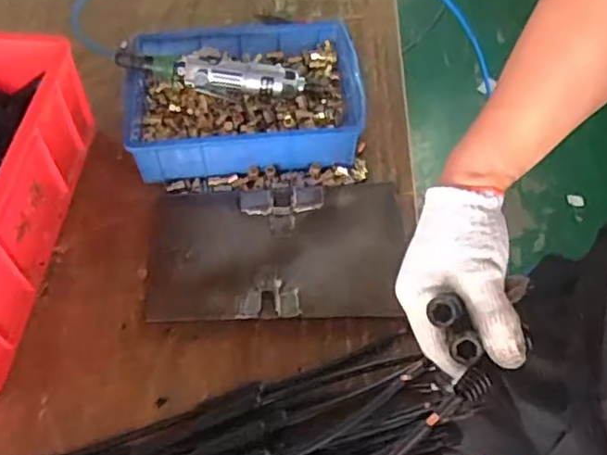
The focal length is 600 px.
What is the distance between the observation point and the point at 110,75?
2.985 ft

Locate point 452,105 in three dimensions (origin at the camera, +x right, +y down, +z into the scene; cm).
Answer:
(49.6, -40.7, 203.5)

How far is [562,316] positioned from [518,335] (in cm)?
19.3

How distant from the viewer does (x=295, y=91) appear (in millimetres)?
787

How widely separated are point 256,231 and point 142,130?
20.3 centimetres

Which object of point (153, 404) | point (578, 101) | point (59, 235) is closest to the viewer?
point (578, 101)

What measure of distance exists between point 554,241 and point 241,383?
4.115ft

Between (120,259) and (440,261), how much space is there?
415mm

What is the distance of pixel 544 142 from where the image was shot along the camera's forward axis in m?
0.46

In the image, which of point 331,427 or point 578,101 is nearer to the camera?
point 578,101

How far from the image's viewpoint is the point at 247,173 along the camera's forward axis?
765mm

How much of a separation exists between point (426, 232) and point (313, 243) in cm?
26.7

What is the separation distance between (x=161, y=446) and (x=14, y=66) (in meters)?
0.50

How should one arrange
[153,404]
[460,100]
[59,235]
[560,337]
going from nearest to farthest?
[560,337] → [153,404] → [59,235] → [460,100]

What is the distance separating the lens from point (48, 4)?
111.3 centimetres

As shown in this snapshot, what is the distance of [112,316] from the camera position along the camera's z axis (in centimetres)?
66.9

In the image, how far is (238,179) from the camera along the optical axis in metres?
0.77

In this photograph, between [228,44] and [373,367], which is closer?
[373,367]

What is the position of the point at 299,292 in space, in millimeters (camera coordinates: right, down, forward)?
(-4, 73, 677)

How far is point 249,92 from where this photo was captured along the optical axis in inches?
31.05

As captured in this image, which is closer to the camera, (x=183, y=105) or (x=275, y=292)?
(x=275, y=292)

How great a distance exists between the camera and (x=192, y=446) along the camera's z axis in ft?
1.85

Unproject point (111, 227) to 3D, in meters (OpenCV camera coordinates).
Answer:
(-0.233, 0.000, 0.722)
